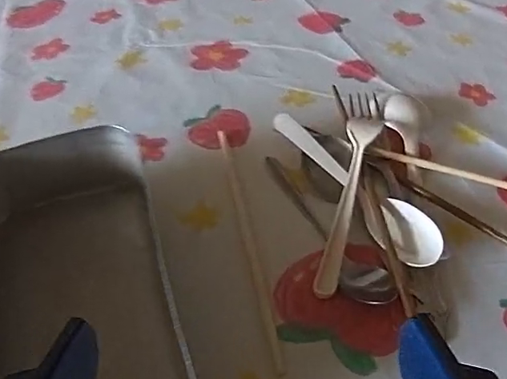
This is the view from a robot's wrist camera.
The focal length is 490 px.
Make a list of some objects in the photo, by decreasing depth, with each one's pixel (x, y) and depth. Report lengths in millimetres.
1. metal spoon: [403, 113], 350 mm
2. silver fork: [364, 124], 328 mm
3. wooden chopstick: [371, 197], 314 mm
4. white plastic spoon: [417, 240], 282 mm
5. metal spoon: [362, 282], 280 mm

